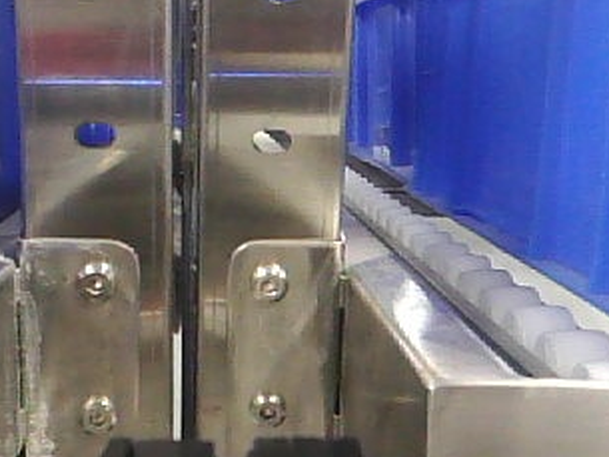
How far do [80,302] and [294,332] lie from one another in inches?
2.80

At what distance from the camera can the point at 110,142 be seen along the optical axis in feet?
0.99

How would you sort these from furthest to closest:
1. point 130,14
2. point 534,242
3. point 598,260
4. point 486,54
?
1. point 486,54
2. point 534,242
3. point 598,260
4. point 130,14

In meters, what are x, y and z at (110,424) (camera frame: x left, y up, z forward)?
(0.063, -0.063, 0.314)

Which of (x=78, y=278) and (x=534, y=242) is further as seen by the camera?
(x=534, y=242)

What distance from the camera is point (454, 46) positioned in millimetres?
554

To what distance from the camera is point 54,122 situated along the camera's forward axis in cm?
29.7

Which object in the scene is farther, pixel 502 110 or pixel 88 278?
pixel 502 110

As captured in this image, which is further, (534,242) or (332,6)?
(534,242)

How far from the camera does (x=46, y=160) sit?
0.981ft

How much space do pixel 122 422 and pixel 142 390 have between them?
12 mm

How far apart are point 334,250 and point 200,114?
63 mm

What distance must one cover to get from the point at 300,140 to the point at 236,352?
73mm

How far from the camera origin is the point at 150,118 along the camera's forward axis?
0.995ft

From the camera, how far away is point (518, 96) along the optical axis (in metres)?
0.46

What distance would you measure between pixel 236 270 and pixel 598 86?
150mm

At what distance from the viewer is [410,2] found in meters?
0.68

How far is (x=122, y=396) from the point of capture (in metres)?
0.32

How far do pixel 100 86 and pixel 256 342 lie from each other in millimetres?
98

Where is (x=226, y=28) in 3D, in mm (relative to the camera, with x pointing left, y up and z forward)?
(24, 62, 304)

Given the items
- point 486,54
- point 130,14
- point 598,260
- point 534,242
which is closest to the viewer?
point 130,14

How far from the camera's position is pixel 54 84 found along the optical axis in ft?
0.96

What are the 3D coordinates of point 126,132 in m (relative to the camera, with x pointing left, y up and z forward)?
(0.055, 0.030, 0.302)
